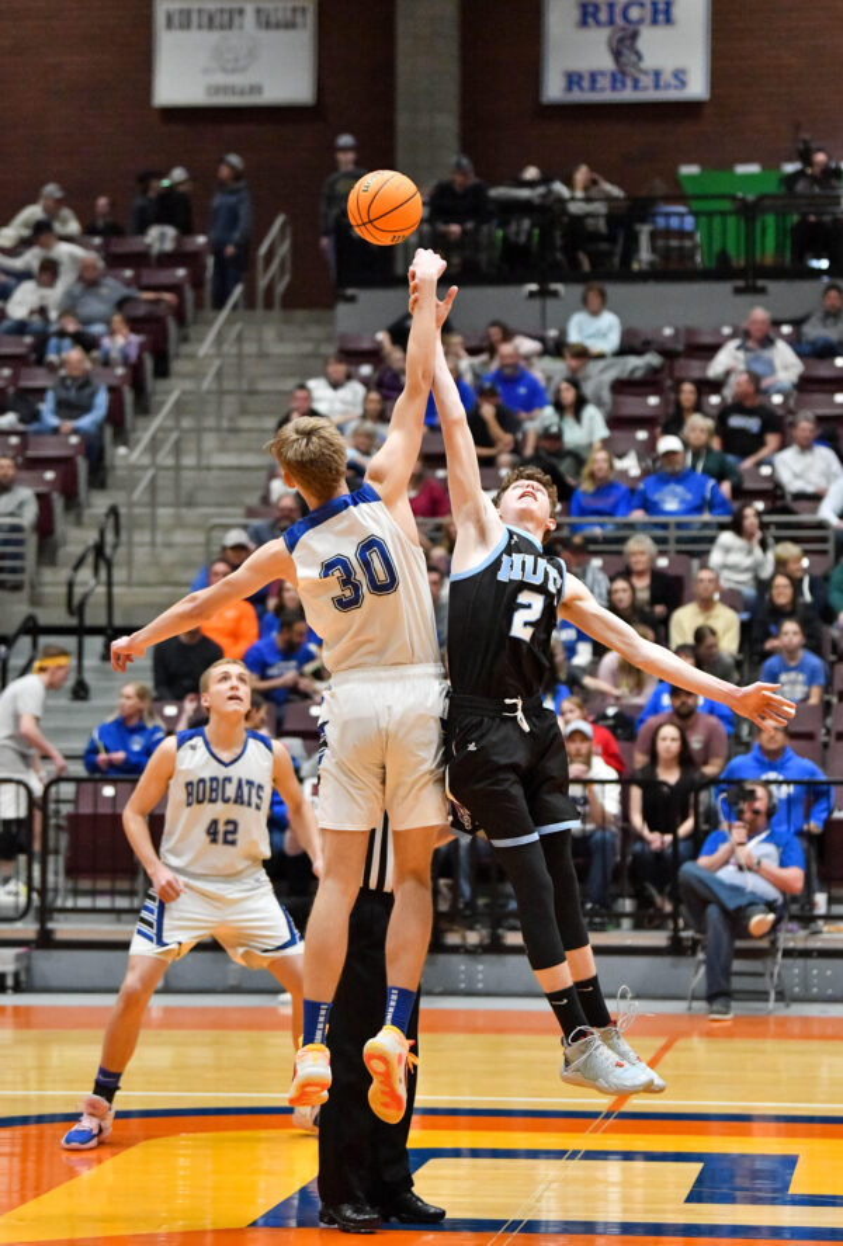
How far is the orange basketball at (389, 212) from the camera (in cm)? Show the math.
Opposite edges: (384, 170), (384, 246)
Actual span ≈ 26.1 cm
Span in the image = 246 - 170 = 76 px
Focal length ≈ 2020 px
Distance = focal length · actual span / span in the image = 2020 · 26.1 / 76 = 693.7 cm
